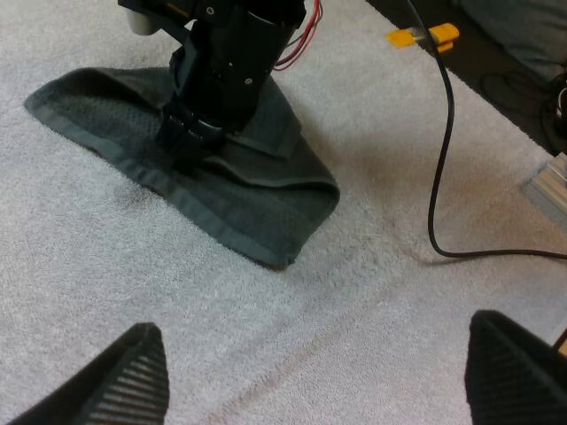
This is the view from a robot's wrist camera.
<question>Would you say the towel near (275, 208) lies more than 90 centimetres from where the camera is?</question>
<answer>no</answer>
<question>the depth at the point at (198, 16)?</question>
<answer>33.6 centimetres</answer>
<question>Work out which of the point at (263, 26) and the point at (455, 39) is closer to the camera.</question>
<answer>the point at (263, 26)</answer>
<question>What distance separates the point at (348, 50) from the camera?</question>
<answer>66.8 centimetres</answer>
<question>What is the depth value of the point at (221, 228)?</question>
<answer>46.8 centimetres</answer>
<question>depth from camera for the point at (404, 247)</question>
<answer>51.5 centimetres</answer>
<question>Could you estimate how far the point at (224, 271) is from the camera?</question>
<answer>44.8 centimetres</answer>
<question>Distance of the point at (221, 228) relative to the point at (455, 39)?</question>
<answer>50.0 centimetres</answer>
